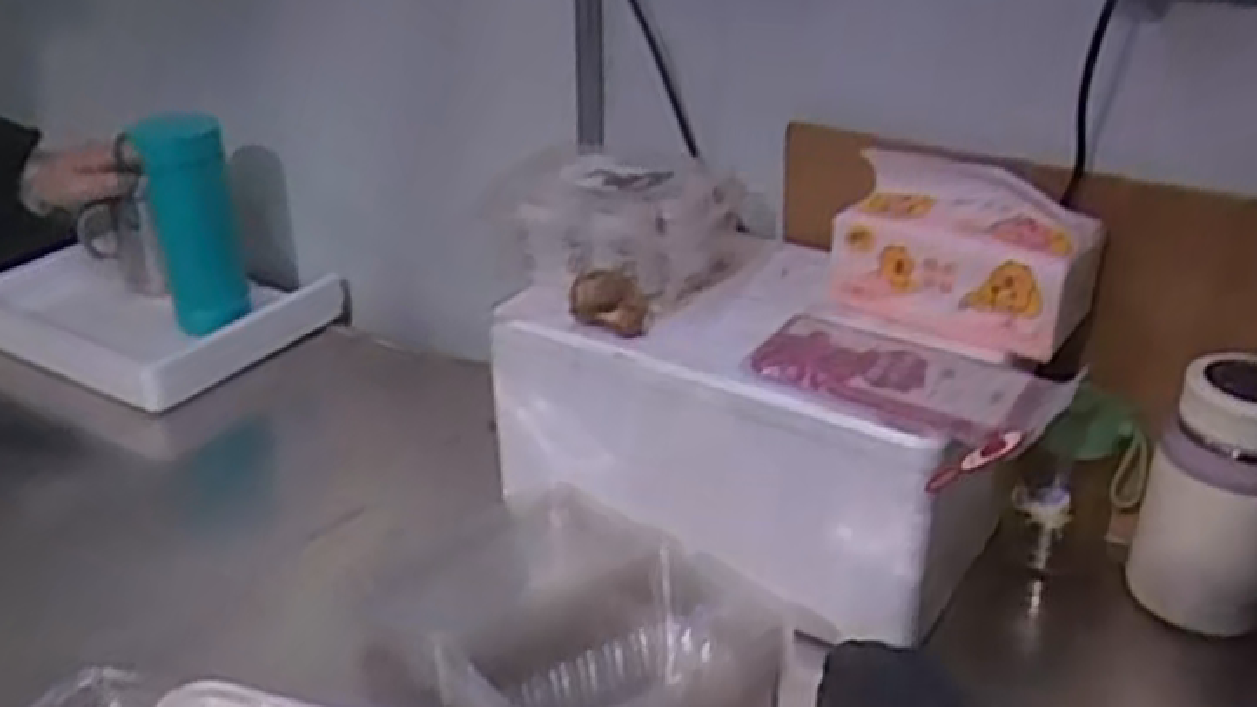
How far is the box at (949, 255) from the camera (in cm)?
81.0
